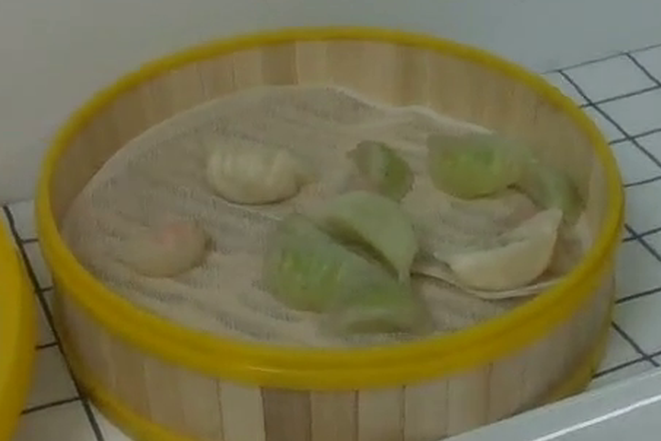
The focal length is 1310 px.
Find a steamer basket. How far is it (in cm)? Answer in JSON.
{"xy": [266, 415], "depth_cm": 50.1}
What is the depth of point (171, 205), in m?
0.61
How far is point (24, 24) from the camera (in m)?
0.63
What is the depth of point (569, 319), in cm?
52.6
